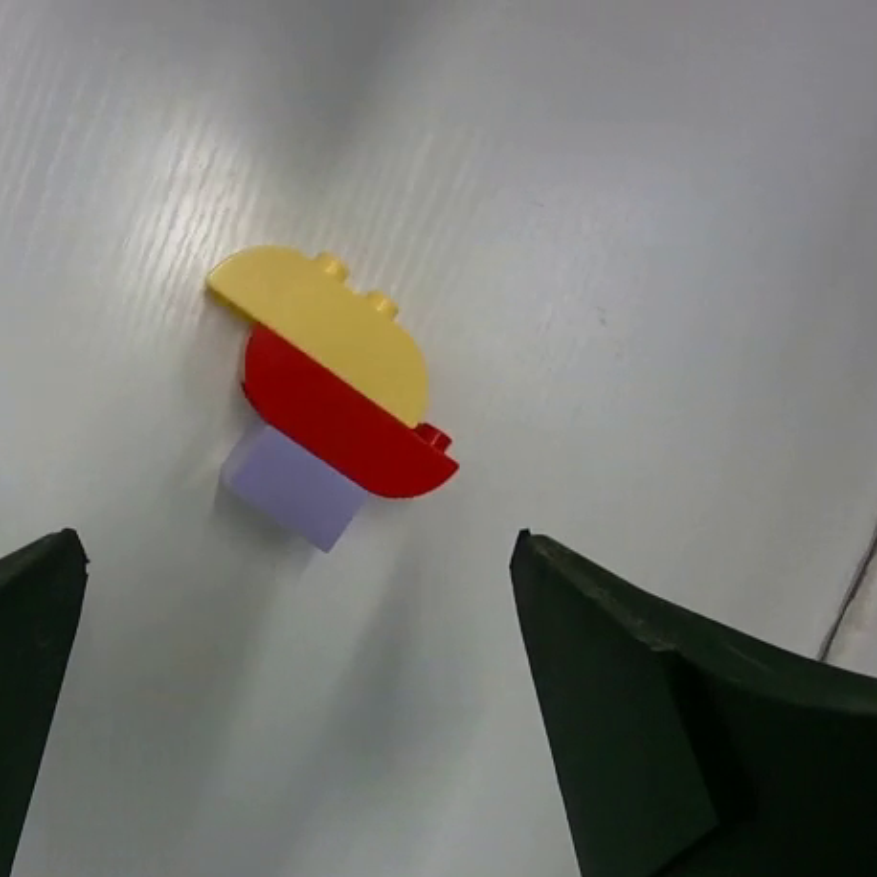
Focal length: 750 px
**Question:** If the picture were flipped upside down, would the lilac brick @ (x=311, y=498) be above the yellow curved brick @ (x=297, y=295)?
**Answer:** yes

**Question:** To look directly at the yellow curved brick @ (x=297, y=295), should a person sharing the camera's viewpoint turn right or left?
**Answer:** left

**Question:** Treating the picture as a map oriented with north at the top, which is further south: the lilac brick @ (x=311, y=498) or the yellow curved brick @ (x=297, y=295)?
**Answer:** the lilac brick

